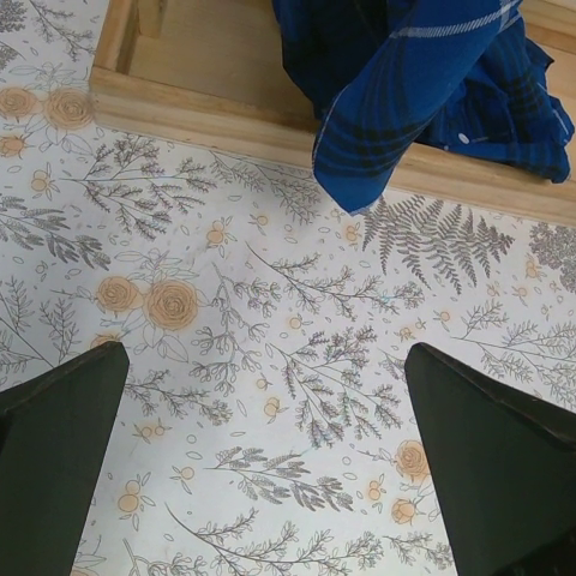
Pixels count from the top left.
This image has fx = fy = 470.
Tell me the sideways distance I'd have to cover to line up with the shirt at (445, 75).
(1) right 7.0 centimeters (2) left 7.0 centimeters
(1)
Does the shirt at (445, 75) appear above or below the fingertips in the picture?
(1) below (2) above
(2)
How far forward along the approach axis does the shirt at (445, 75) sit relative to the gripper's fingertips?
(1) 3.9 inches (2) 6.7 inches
(1)
